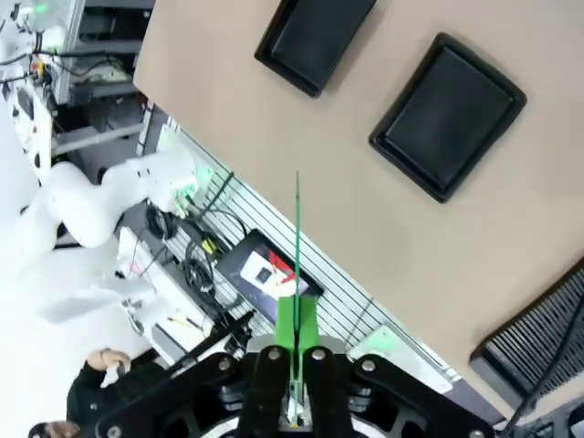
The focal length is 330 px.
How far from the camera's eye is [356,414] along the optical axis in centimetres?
10.0

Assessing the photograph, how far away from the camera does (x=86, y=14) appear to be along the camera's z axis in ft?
4.824

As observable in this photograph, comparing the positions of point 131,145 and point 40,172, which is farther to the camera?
point 131,145

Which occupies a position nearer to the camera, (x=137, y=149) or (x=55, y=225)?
(x=55, y=225)

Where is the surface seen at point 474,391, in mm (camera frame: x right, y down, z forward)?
(1034, 928, 1481)

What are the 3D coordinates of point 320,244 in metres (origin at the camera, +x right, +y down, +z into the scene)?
(0.052, 0.029, 0.579)

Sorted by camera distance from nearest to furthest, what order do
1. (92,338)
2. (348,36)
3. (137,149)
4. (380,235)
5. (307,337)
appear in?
1. (307,337)
2. (348,36)
3. (380,235)
4. (137,149)
5. (92,338)

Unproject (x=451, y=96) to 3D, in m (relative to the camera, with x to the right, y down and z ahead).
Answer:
(0.216, -0.177, 0.380)

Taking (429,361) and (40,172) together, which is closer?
(429,361)

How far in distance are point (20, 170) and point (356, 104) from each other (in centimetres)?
313.3

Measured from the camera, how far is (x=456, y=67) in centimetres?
36.0

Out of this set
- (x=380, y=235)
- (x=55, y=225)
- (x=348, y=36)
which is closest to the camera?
(x=348, y=36)

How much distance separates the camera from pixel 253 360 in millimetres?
107

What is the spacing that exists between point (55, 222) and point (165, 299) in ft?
1.985

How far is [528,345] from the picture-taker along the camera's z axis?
39.8cm

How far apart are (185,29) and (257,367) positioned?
27.09 inches

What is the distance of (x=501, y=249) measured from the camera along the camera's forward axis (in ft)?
1.346

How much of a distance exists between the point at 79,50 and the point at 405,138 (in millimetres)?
1626

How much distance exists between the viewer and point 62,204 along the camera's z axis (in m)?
0.611

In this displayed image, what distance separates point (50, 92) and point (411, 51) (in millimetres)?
1804

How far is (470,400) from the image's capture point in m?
1.505

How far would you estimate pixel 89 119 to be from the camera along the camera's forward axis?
2.053 meters

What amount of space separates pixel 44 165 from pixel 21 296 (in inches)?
51.85
